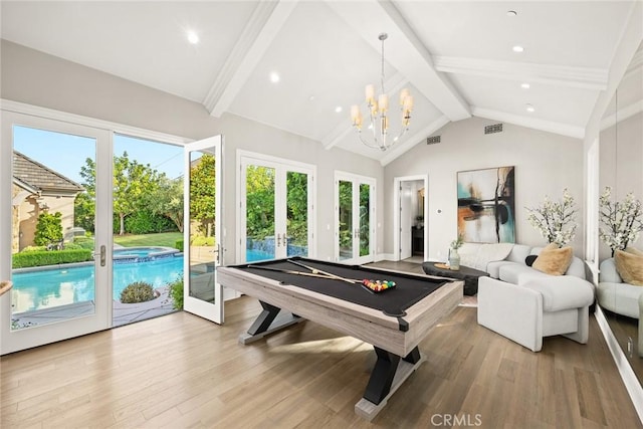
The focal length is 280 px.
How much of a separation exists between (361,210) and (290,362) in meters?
5.30

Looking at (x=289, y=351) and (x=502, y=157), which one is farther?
(x=502, y=157)

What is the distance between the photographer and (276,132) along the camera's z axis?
5262 mm

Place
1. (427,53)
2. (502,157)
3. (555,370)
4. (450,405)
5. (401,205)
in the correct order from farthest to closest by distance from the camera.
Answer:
(401,205) → (502,157) → (427,53) → (555,370) → (450,405)

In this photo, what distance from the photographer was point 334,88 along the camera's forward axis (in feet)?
15.6

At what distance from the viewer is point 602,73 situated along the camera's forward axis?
309 cm

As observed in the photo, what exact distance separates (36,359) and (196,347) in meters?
1.43

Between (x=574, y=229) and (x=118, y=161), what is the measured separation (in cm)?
934

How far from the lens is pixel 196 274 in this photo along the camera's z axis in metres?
3.88

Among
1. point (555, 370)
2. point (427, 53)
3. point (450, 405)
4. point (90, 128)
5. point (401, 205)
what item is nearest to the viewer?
point (450, 405)

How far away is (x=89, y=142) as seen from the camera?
125 inches

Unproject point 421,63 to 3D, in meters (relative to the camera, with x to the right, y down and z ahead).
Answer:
(1.46, -2.21, 4.05)

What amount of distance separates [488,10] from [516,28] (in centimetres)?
40

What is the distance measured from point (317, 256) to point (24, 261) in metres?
4.47

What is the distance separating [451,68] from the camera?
161 inches

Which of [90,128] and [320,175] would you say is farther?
[320,175]

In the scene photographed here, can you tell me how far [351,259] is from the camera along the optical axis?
713 cm

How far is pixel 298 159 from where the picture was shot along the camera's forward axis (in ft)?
18.7

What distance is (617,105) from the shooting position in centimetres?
249

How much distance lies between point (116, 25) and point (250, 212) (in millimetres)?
2903

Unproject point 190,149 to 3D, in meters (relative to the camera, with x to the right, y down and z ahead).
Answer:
(-1.83, -0.91, 3.87)

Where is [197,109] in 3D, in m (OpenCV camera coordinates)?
(-1.85, -1.57, 4.12)

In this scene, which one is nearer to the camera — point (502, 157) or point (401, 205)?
point (502, 157)
